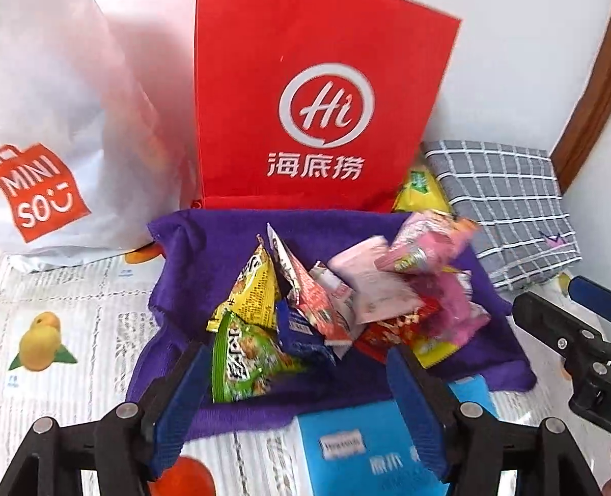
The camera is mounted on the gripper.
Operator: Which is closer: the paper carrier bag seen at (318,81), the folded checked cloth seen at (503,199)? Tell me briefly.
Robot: Going with the paper carrier bag.
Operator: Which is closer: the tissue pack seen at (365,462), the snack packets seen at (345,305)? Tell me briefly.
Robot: Going with the tissue pack.
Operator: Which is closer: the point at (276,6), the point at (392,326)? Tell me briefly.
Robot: Going with the point at (276,6).
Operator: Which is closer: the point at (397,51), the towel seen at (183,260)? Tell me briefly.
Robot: Going with the point at (397,51).
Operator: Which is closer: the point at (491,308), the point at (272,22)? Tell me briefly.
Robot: Going with the point at (272,22).
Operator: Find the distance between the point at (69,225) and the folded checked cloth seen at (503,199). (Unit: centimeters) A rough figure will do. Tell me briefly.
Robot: About 56 centimetres apart.
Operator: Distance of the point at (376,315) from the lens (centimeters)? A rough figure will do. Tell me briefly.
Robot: Somewhere near 26 centimetres.
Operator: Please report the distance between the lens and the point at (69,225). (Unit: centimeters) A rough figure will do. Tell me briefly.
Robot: Somewhere near 23 centimetres.
